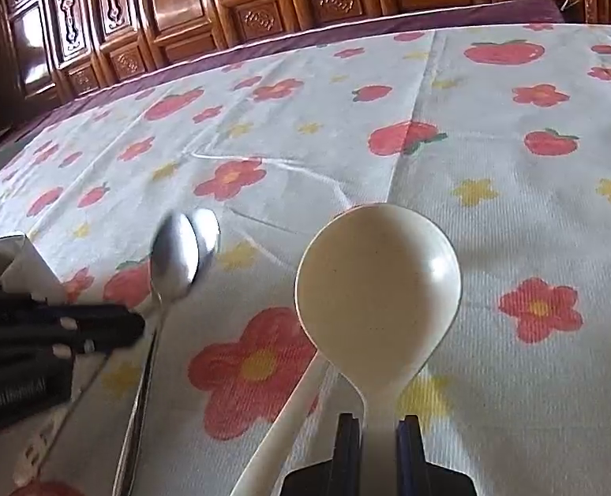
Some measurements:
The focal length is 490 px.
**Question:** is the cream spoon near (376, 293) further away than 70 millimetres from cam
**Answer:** Yep.

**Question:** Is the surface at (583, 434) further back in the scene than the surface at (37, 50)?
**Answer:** Nope.

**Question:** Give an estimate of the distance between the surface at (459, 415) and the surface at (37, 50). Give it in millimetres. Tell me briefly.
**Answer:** Looks like 1929 millimetres.

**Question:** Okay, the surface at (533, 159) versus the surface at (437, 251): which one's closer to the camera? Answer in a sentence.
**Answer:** The surface at (437, 251) is in front.

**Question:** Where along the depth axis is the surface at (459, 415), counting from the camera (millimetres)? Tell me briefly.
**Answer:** 159 millimetres from the camera.

